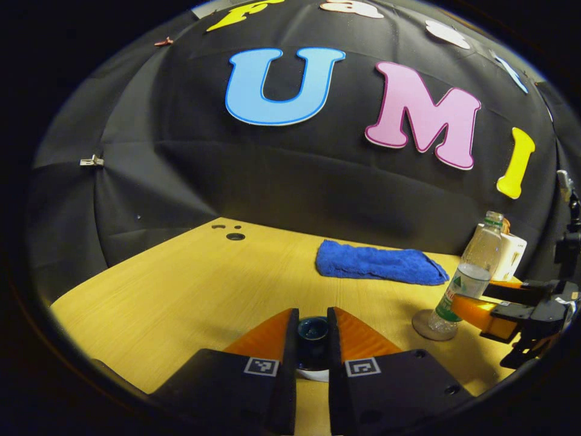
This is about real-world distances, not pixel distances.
1. Next, the distance between the point at 256,146 and the point at 228,343. Use a full sentence.
The point at 228,343 lies at a distance from the point at 256,146 of about 50.7 cm.
2. Pick the nearer of the point at 194,261 and the point at 207,102. Use a full sentence.
Weighing the point at 194,261 against the point at 207,102 for camera distance, the nearer is the point at 194,261.
3. Which one is less deep in the scene, the point at 208,179 or the point at 256,146? Use a full sentence.
Between the point at 256,146 and the point at 208,179, the nearer to the camera turns out to be the point at 256,146.
4. At what distance from the camera does the point at 344,260 appear? Use a full sentence.
The point at 344,260 has a depth from the camera of 40.2 cm.
5. Which one's nearer, the point at 410,353 or the point at 228,343? Use a full sentence.
Out of the point at 410,353 and the point at 228,343, closest to the camera is the point at 410,353.
6. Please give distance of the point at 208,179 from the point at 344,260. Use a full sentence.
Measured point to point, the point at 208,179 and the point at 344,260 are 49.3 cm apart.
